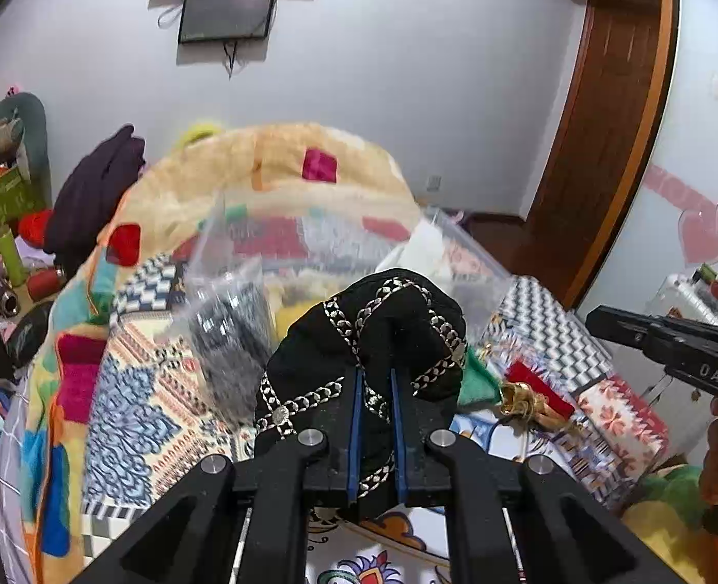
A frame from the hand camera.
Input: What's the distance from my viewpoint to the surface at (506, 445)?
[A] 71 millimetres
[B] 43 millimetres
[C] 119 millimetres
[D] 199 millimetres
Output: D
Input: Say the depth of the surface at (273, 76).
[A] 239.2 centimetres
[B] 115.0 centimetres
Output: B
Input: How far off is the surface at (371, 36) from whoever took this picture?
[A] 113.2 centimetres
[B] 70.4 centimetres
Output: A
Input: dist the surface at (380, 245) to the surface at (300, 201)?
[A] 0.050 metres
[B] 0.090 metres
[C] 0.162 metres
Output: C
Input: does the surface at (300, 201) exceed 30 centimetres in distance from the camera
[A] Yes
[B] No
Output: A
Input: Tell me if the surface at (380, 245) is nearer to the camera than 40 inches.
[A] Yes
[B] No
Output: A
